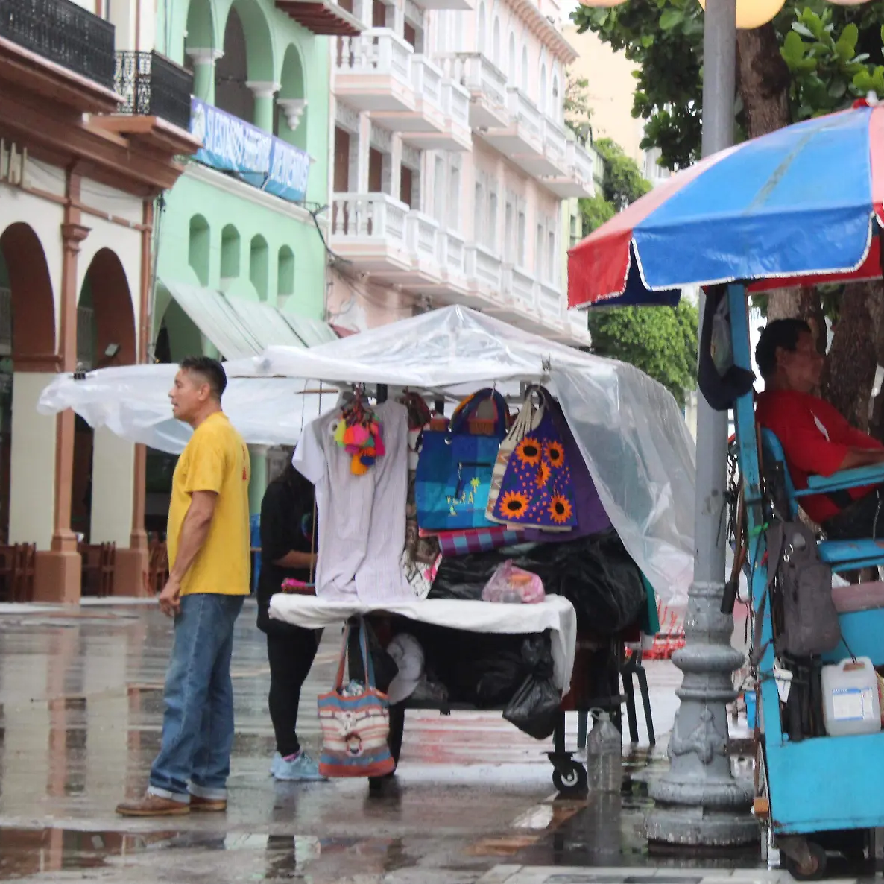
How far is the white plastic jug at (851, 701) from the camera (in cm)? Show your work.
Opposite edges: (850, 658), (850, 735)
True size ≈ 28.6 cm
Apparent size = 735 - 658 = 77 px
Focal length ≈ 2080 px
Distance from the camera = focal length · true size / apparent size = 2080 · 28.6 / 77 = 772.6 cm
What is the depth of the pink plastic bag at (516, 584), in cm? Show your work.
Opposite edges: (481, 591), (545, 593)
True size ≈ 30.2 cm
Apparent size = √((545 - 481)² + (593 - 591)²) = 64 px
Distance from the camera = focal length · true size / apparent size = 2080 · 30.2 / 64 = 981.5 cm
